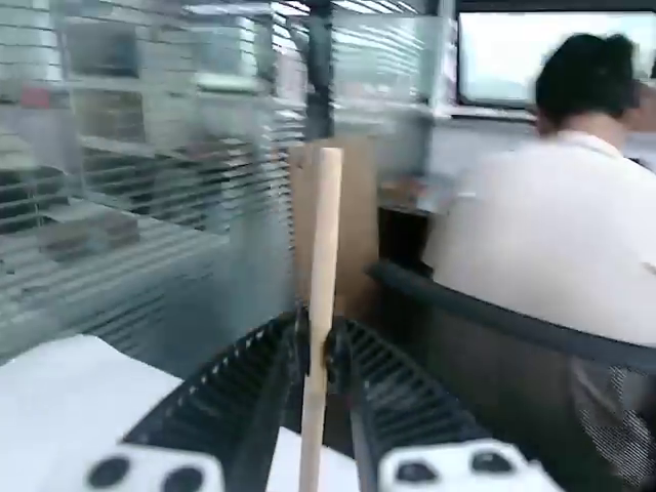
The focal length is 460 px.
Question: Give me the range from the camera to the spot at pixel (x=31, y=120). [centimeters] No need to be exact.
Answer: 75 centimeters

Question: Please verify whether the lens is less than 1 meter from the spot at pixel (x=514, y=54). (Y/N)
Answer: N

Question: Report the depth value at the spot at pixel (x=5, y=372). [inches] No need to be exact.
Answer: 26 inches

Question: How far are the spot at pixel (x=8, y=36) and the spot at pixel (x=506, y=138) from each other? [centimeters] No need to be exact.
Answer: 210 centimeters

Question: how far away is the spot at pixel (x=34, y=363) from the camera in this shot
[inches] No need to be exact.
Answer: 27 inches

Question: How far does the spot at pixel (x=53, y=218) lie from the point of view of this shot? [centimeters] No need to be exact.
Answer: 81 centimeters

